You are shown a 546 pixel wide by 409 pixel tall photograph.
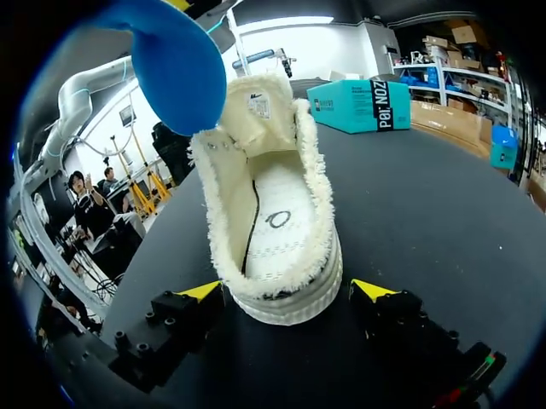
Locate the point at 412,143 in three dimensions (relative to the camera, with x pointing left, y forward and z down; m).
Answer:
(-0.283, 0.297, -0.163)

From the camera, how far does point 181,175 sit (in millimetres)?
1786

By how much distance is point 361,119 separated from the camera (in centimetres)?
37.5

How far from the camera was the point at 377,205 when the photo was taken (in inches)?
6.48

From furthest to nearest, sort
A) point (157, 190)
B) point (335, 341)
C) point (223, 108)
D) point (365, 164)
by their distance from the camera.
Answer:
point (157, 190) → point (365, 164) → point (223, 108) → point (335, 341)

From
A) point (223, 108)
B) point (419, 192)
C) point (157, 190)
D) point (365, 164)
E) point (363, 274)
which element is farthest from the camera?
point (157, 190)

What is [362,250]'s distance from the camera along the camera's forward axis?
12.7 centimetres

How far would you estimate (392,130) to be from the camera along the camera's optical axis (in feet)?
1.30

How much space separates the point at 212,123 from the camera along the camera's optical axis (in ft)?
0.47

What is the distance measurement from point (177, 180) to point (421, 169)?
86.03 inches

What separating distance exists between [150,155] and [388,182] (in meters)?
3.98

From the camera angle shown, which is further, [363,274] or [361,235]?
[361,235]

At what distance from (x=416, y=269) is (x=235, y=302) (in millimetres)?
134

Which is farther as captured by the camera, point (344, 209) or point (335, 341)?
point (344, 209)

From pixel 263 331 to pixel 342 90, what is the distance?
473 millimetres

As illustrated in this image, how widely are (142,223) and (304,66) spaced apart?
340.7 centimetres

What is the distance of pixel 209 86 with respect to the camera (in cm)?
10.6

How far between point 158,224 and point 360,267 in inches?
11.86

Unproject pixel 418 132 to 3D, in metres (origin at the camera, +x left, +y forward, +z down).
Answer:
(-0.390, 0.369, -0.246)

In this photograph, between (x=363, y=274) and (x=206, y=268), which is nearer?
(x=363, y=274)

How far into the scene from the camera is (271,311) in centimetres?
8.3

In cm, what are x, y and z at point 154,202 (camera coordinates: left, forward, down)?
(242.1, 271.5, -27.5)

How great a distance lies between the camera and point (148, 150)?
265.9 cm
